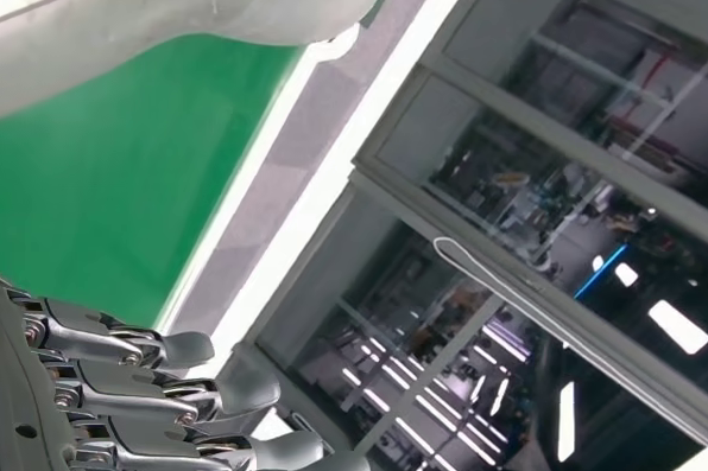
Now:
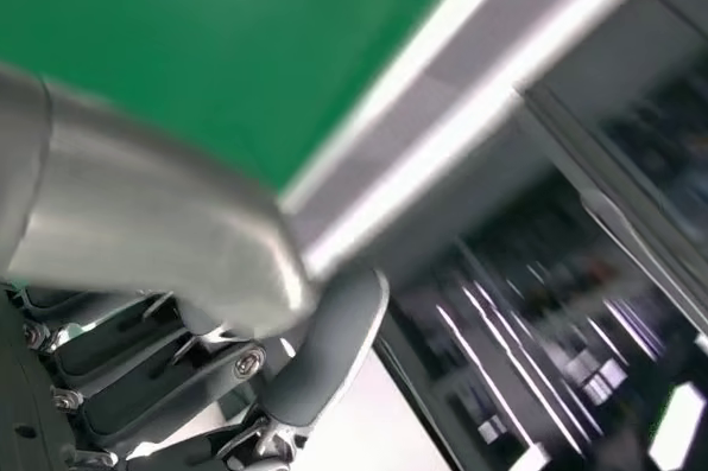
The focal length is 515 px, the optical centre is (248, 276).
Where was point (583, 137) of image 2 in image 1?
[417, 191]
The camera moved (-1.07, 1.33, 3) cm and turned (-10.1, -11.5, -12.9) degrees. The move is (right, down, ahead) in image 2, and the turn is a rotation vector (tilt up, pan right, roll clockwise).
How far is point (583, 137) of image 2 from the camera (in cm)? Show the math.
In image 1: (417, 191)
Lens distortion: small
Without the rotation = (417, 191) rotated by (10.1, 11.5, 12.9) degrees = (580, 140)
Shift in x = 580 - 583 = -3 px, too small to triangulate
Depth: about 229.7 cm
